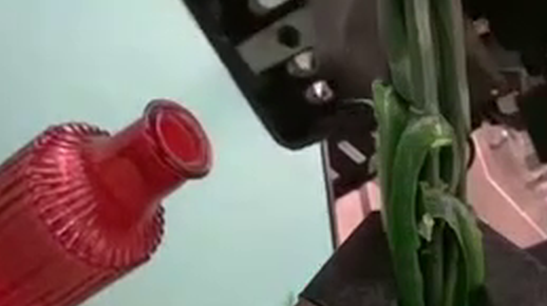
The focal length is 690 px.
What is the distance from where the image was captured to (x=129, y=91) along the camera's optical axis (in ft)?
1.451

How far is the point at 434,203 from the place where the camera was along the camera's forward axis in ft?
0.282

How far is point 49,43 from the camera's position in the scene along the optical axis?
408mm

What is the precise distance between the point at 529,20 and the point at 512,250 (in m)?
0.103

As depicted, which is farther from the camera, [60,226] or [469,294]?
[60,226]

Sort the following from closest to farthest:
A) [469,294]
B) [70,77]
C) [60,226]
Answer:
[469,294]
[60,226]
[70,77]

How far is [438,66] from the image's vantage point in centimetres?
9.4

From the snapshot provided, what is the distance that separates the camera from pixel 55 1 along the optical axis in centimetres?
43.0

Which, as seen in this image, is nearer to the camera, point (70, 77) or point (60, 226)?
point (60, 226)

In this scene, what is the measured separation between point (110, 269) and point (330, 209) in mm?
346

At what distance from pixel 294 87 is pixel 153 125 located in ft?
0.207

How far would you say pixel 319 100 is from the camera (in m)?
0.193

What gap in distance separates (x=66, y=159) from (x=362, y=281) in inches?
7.25

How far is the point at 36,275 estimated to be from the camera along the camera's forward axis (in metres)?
0.244

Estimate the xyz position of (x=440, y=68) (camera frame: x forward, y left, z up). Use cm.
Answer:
(9.4, -2.4, 1.2)

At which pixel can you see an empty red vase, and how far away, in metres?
[39,239], 0.238 metres

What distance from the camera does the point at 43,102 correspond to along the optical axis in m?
0.379

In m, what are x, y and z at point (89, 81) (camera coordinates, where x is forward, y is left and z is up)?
(0.416, 0.106, 0.043)
